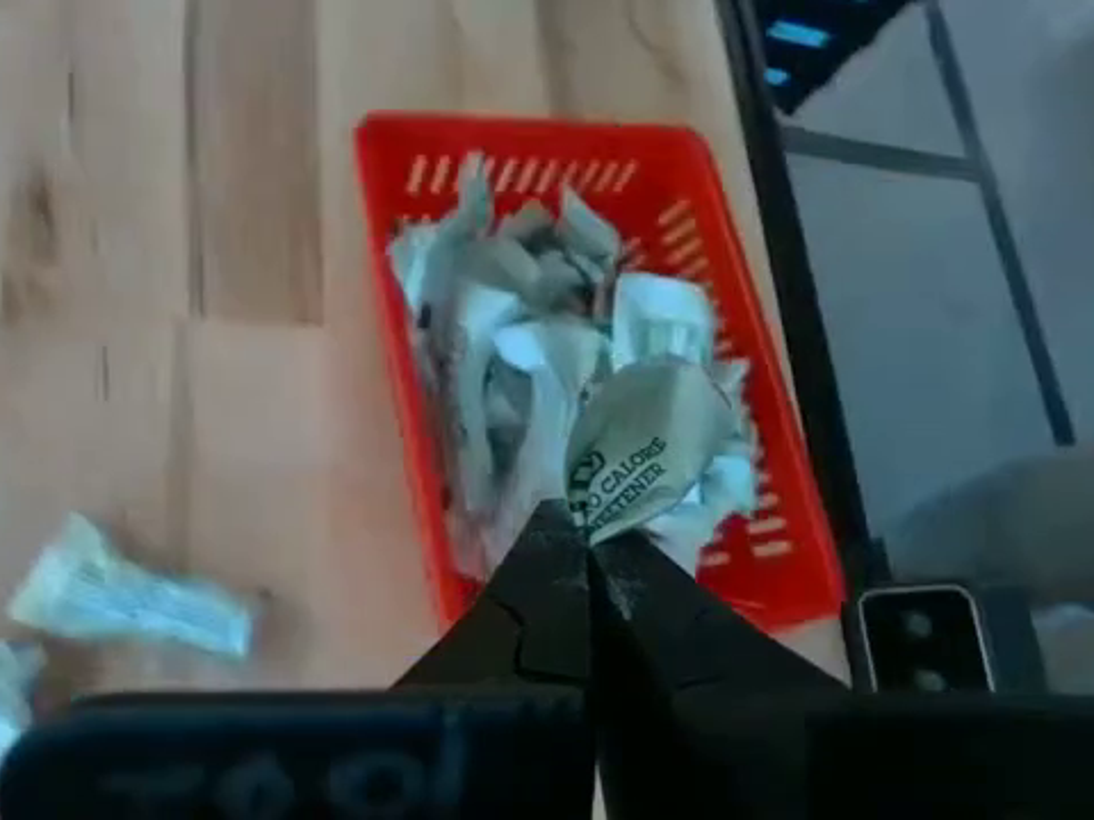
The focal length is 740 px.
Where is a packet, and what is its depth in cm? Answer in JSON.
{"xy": [90, 595], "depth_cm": 18.9}
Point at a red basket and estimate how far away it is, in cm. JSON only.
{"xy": [637, 169], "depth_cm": 25.2}
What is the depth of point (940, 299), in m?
1.688
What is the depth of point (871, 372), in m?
1.541
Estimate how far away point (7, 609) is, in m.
0.184
